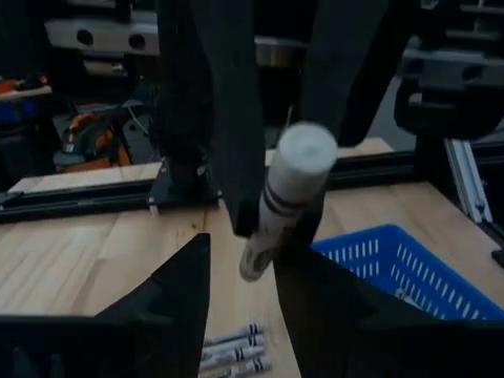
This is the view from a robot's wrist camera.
The gripper is lined up with the silvery grey crayon at column 252, row 329 once it moves 0.024 m to the right and 0.168 m down.
To be level with the silvery grey crayon at column 252, row 329, the gripper must still advance 0.152 m.
